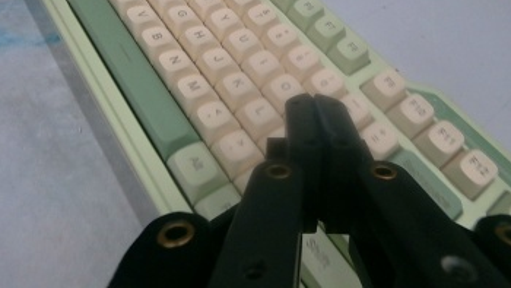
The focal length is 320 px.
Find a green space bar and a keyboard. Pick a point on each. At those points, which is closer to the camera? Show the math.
Green space bar: pixel (164, 123), depth ≈ 13.9 cm
Keyboard: pixel (200, 35), depth ≈ 16.8 cm
Compare the depths: 13.9 < 16.8
Answer: green space bar
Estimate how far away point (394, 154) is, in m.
0.146
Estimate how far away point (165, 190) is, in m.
0.130
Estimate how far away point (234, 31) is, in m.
0.177
